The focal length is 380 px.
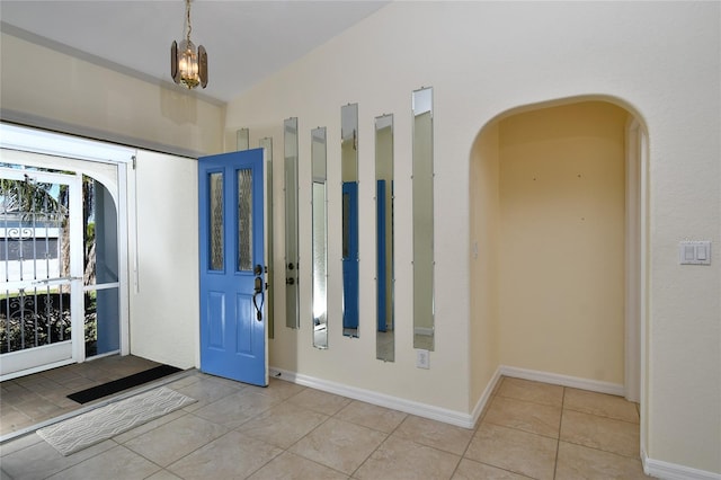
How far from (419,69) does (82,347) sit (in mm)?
4505

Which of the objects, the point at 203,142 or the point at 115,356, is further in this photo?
the point at 115,356

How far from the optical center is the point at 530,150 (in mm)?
3438

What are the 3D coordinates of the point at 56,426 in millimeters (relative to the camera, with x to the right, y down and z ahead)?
(-2164, 1329, 2674)

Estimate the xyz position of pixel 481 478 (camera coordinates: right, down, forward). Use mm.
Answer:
(673, 1325, 2086)

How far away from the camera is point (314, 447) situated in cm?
238

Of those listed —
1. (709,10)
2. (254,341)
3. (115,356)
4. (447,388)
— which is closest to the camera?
(709,10)

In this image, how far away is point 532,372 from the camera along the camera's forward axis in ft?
11.3

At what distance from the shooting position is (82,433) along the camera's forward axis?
8.44ft

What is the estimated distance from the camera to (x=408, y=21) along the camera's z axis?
2.74 metres

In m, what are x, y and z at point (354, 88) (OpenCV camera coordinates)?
(-0.05, -1.21, 2.99)

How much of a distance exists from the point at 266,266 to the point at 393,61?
1953 mm

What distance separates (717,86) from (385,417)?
2791 mm

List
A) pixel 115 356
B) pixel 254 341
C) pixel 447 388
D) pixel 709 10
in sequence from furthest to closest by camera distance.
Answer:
pixel 115 356 > pixel 254 341 > pixel 447 388 > pixel 709 10

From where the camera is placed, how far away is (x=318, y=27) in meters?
2.90

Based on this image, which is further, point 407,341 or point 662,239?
point 407,341

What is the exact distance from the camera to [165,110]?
3.23 metres

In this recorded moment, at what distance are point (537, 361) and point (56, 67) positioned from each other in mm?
4413

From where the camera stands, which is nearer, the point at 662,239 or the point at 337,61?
the point at 662,239

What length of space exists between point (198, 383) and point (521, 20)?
12.5 feet

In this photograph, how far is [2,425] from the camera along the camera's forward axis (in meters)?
2.73

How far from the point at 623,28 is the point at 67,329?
556cm

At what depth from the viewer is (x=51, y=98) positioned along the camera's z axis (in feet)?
8.21
